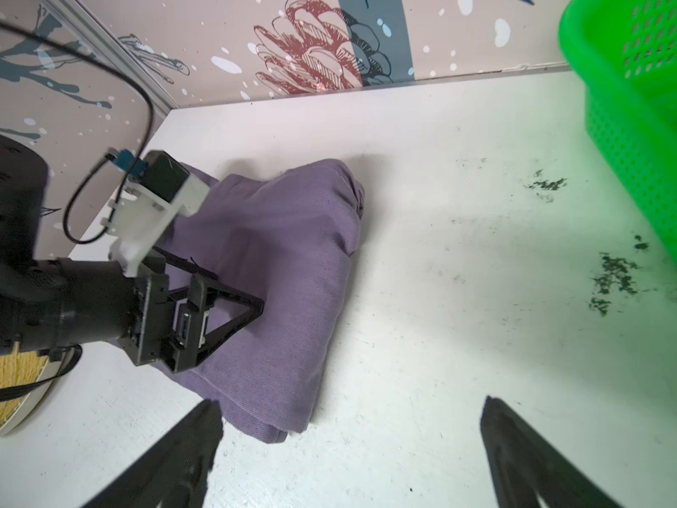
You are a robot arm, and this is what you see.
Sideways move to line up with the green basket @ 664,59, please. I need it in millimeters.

264 millimeters right

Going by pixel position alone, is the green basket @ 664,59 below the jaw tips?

no

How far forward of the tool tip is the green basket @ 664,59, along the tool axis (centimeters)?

22.2 centimeters

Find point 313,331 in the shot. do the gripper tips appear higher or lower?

lower

